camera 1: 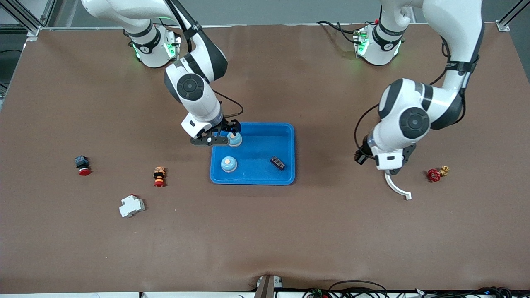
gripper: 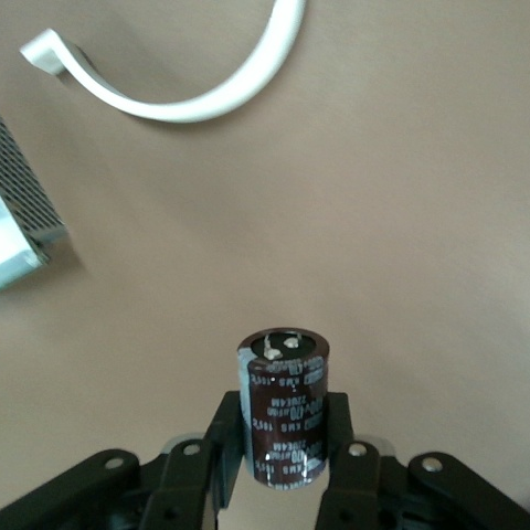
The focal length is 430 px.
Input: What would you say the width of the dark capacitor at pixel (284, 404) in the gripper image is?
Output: 27 millimetres
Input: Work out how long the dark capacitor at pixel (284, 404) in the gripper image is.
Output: 53 millimetres
